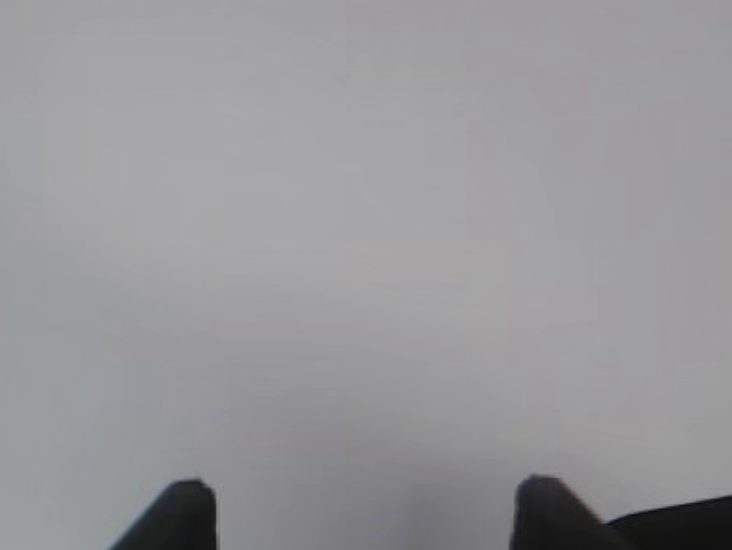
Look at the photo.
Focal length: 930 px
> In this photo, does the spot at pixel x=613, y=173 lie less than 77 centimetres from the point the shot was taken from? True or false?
True
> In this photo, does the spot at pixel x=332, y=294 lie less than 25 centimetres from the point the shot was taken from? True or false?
False
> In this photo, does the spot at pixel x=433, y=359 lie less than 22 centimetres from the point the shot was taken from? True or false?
False
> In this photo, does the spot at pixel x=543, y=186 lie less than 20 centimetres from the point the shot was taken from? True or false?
False
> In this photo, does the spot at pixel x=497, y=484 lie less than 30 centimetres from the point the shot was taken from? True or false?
False
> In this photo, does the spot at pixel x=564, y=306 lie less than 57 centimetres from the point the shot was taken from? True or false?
True
